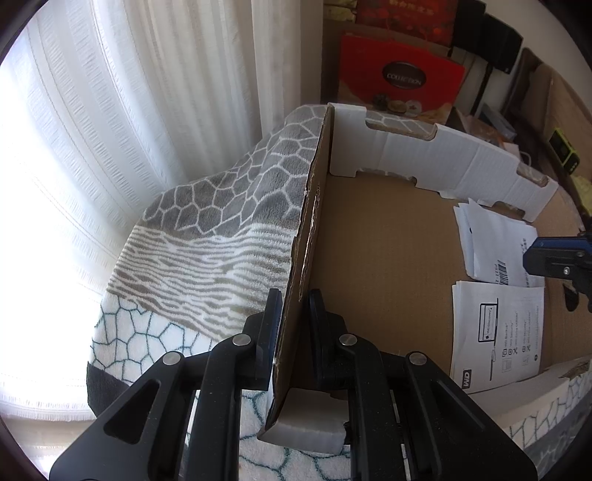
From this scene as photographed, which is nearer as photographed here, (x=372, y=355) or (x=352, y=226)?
(x=372, y=355)

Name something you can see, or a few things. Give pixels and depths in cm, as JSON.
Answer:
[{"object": "cardboard box", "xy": [385, 259], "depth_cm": 14.2}]

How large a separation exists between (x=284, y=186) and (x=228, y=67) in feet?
0.584

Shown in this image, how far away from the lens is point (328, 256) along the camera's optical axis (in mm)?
145

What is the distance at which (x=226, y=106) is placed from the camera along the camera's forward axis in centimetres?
25.5

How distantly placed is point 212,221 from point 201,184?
64 mm

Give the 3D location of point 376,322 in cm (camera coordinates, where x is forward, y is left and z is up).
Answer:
(12.2, -4.8, -4.9)

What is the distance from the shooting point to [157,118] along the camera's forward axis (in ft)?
0.737

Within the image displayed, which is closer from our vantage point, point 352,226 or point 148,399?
point 148,399

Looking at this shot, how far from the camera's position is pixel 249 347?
72 millimetres

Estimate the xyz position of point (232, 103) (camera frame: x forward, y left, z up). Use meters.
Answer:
(0.256, 0.081, 0.179)

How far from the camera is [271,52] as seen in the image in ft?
0.628

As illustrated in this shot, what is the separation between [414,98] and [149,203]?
0.633m

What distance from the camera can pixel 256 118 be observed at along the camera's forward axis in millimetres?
302

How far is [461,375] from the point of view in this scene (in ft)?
0.316

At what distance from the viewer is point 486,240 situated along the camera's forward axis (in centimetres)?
14.0

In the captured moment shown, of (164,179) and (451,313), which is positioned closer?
(451,313)

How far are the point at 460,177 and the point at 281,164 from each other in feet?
0.521
